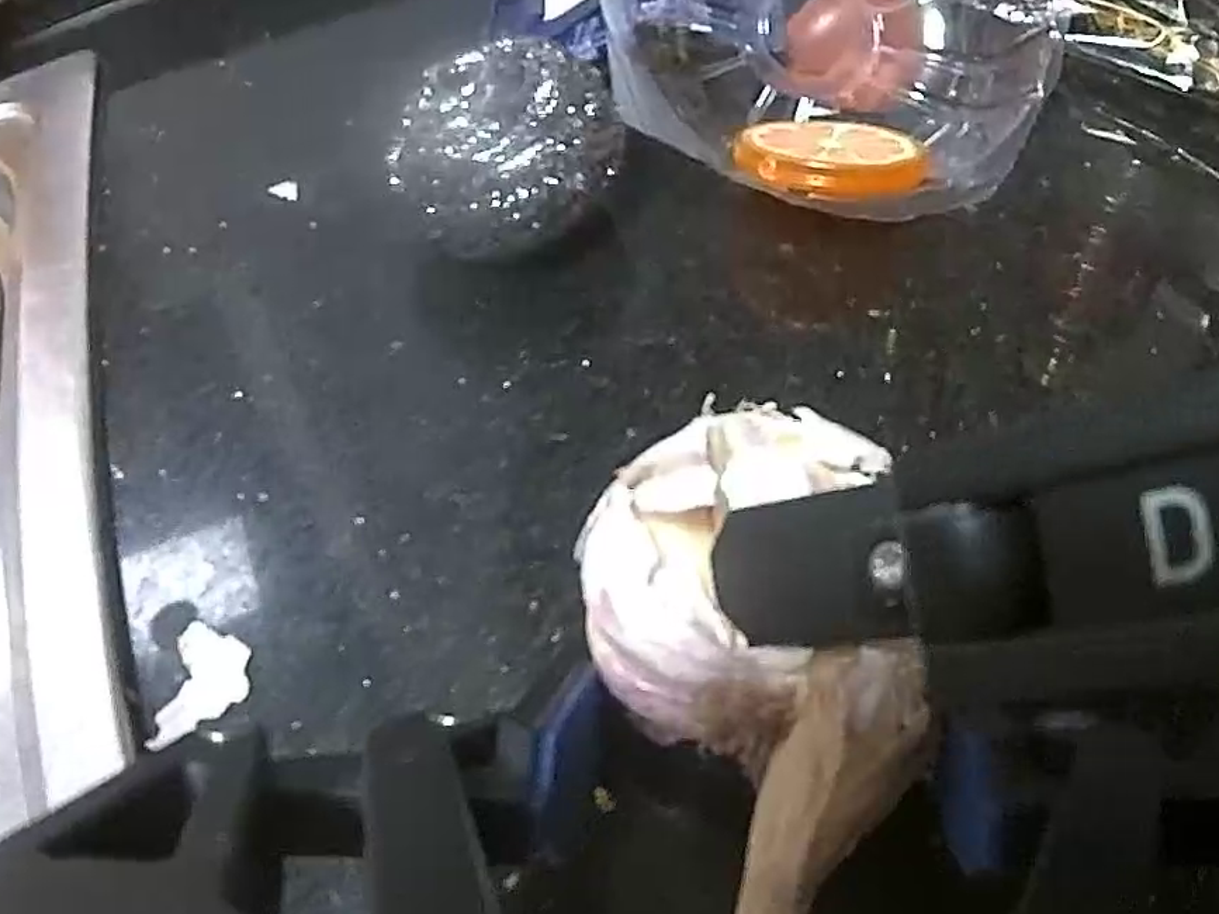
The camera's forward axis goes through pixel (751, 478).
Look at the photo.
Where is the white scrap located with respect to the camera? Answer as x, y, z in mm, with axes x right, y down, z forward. (-102, 46, 171)
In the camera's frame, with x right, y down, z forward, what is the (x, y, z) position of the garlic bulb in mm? (-14, 24, 139)
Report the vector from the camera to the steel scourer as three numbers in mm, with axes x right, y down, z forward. (-54, -54, 218)
